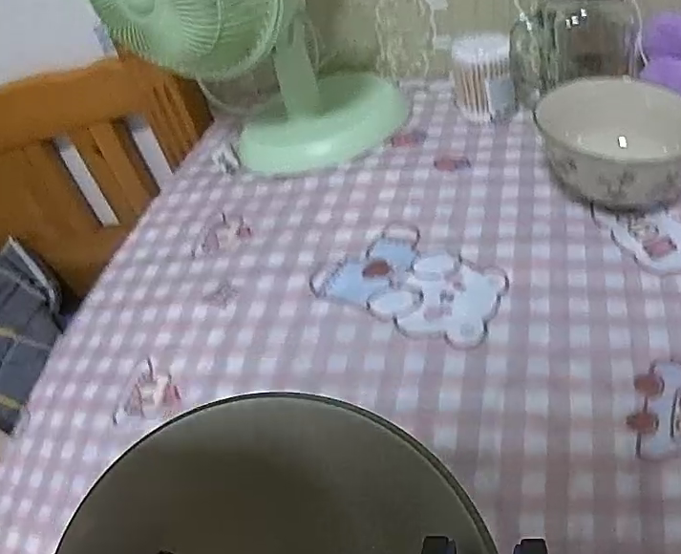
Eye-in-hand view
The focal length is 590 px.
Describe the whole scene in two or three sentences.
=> A table covered with a pink and white cloth printed with cartoon bears holds a green fan, bowls and a container of cotton swabs. A wooden chair stands beside the table on the left. Two dark gripper tips are just visible at the bottom edge.
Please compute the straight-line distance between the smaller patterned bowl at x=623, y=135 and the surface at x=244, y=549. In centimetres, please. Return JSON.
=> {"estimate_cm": 39.4}
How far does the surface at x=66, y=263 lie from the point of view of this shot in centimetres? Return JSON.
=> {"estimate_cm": 103.3}
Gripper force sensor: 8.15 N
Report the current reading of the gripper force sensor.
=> The gripper force sensor reads 8.15 N.
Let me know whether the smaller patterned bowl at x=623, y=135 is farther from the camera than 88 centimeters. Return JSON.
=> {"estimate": false}
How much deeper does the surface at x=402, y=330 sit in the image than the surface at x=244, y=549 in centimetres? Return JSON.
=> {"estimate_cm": 22.0}
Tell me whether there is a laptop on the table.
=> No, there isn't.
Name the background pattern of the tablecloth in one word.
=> Checkered
